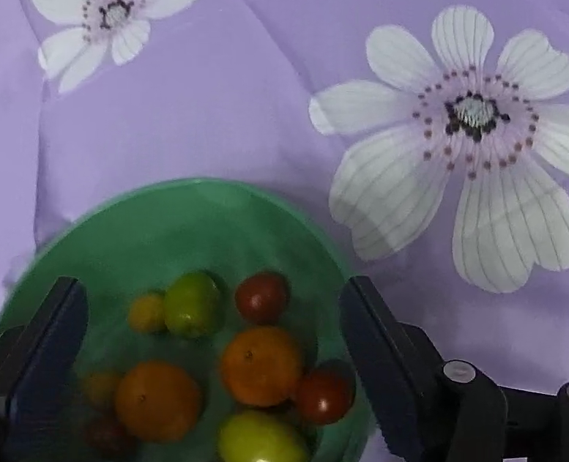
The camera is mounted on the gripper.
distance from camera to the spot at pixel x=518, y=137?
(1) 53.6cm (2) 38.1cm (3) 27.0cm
(3) 27.0cm
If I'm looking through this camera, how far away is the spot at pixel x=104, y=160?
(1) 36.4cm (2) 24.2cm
(1) 36.4cm
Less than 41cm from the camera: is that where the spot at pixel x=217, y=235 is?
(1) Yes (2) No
(1) Yes
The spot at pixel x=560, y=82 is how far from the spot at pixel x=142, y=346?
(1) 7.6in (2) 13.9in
(2) 13.9in
